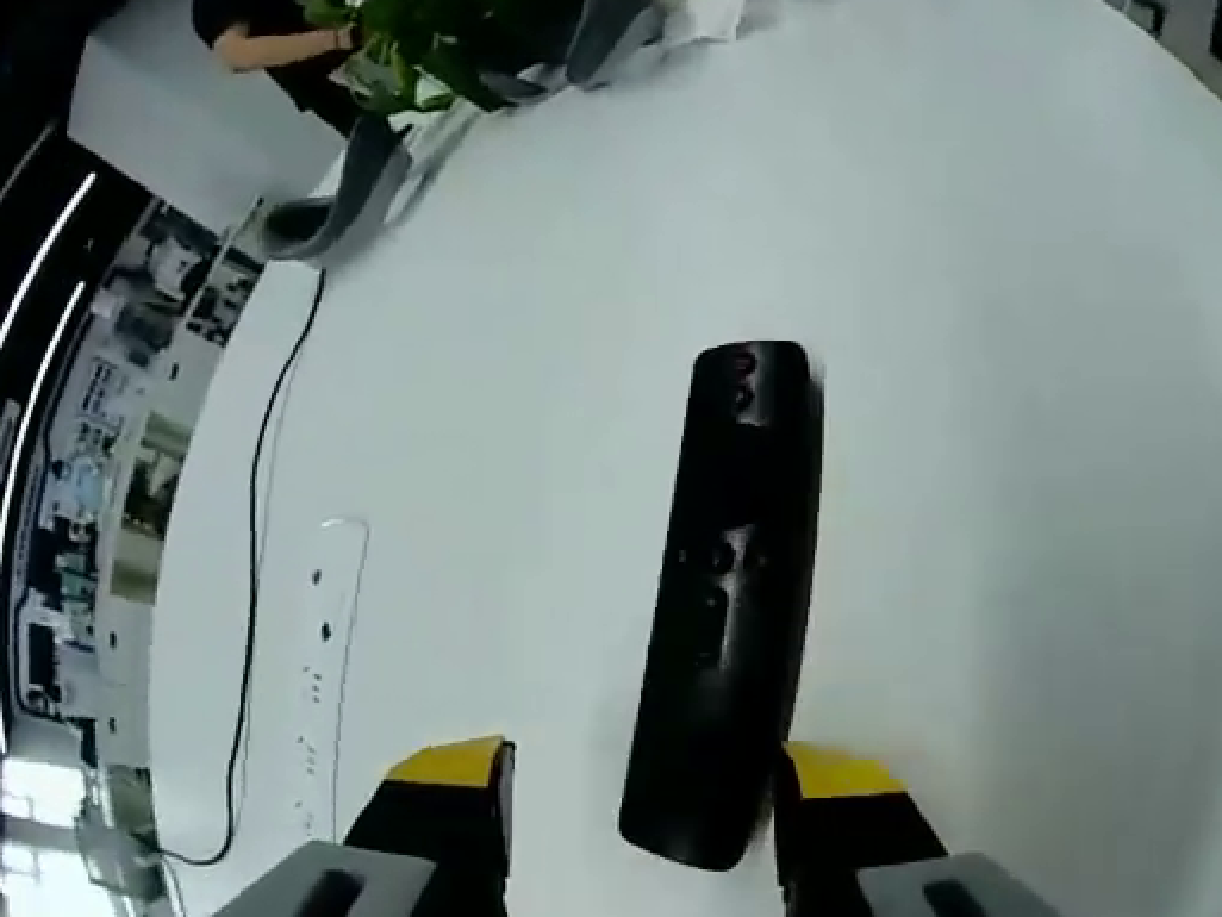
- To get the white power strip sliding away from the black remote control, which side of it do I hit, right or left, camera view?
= right
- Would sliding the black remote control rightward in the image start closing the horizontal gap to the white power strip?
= no
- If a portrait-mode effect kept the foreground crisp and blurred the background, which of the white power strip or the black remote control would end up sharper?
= the black remote control
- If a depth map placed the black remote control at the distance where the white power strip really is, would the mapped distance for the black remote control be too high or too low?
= too high
